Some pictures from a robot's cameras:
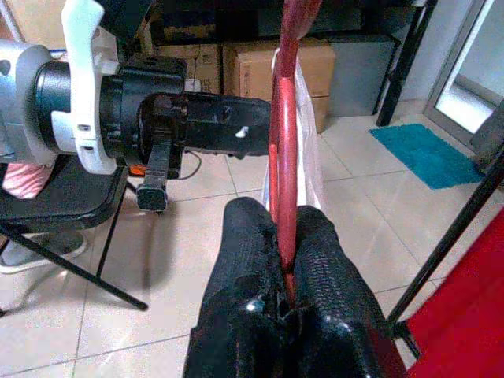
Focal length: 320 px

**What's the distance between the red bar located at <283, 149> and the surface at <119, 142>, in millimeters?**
107 millimeters

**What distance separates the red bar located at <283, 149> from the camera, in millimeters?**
75 millimeters

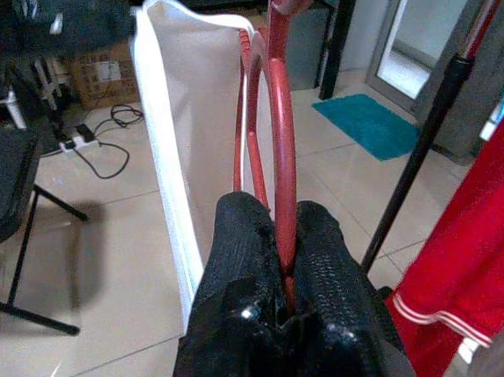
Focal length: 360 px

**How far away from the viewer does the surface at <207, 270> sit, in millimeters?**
67 millimeters

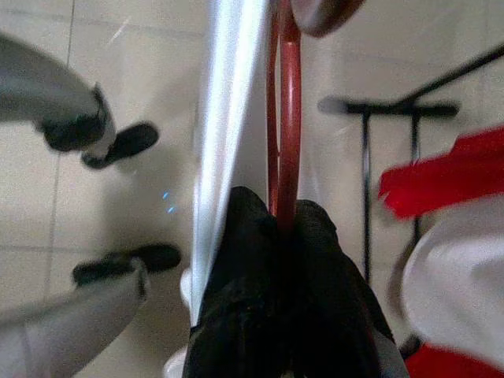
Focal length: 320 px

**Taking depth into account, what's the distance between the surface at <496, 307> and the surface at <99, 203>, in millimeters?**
754 millimeters

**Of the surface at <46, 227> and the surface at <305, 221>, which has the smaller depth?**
the surface at <305, 221>

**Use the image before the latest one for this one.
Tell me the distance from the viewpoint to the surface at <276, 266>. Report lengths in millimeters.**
67 millimeters

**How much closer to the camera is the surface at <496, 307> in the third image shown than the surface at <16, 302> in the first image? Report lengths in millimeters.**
514 millimeters

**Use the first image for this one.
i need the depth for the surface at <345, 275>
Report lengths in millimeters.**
64 millimeters

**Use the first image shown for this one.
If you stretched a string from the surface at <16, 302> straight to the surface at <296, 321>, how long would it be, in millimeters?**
1202 millimeters

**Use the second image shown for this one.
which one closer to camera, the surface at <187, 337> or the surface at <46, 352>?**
the surface at <187, 337>

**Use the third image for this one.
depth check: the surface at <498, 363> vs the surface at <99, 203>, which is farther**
the surface at <99, 203>

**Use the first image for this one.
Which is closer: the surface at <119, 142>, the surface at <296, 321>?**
the surface at <296, 321>

